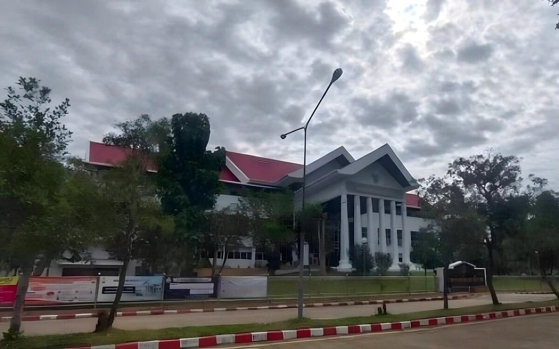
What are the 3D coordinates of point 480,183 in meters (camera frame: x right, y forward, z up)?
(9.64, 22.05, -0.41)

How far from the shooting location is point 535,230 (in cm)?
2288

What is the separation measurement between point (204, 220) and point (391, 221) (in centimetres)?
2979

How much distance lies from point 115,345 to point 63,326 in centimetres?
588

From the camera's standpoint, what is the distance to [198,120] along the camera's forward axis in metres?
35.6

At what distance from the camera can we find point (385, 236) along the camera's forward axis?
56.3 metres

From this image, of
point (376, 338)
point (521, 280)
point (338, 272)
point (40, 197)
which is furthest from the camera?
point (338, 272)

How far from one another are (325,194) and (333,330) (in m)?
40.5

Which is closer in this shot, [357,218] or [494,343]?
[494,343]

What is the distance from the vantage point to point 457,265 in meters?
32.2

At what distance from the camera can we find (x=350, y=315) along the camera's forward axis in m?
19.5

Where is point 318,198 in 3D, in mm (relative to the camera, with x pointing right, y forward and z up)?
(4499, 52438, -2795)

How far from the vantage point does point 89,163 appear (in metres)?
27.0

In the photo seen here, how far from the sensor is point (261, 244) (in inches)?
1666

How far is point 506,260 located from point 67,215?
2109 cm

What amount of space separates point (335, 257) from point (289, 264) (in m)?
6.59

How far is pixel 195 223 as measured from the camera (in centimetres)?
3484

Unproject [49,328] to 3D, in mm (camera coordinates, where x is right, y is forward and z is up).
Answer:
(-6966, 13875, -4656)

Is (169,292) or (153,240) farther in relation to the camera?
(153,240)

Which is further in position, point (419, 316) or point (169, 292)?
point (169, 292)

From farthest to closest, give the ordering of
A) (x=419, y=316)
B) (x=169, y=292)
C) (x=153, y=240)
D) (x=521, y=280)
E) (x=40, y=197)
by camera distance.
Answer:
(x=521, y=280) > (x=153, y=240) > (x=169, y=292) > (x=419, y=316) > (x=40, y=197)

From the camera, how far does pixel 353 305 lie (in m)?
26.4

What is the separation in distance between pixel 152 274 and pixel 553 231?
24697 millimetres
